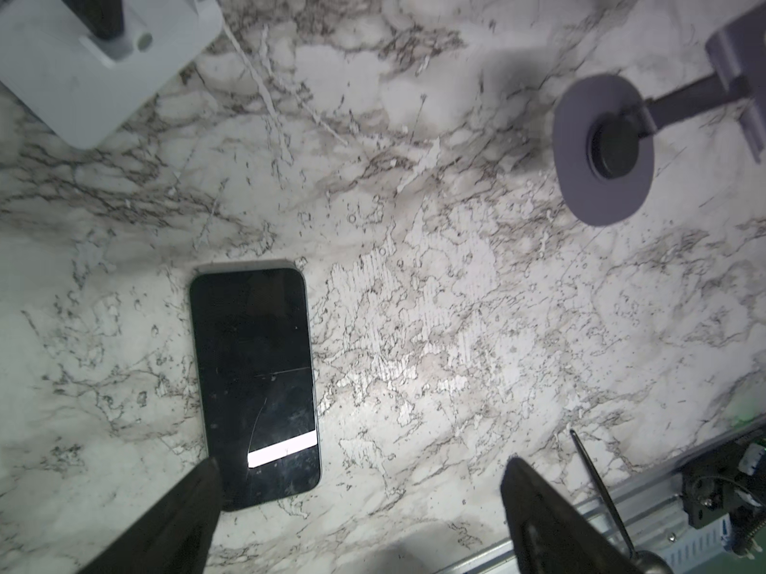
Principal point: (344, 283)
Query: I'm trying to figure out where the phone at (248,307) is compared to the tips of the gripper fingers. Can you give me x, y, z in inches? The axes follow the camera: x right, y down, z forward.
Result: [-2.7, -1.7, 4.2]
